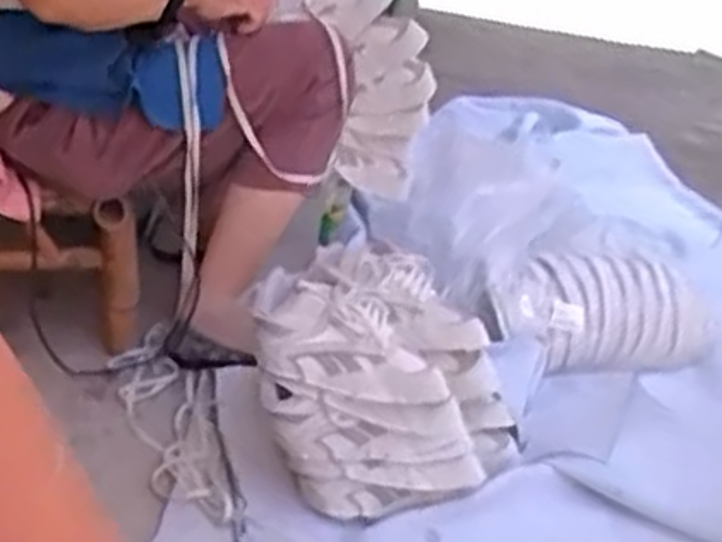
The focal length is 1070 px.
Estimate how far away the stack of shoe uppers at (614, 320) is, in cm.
150.8
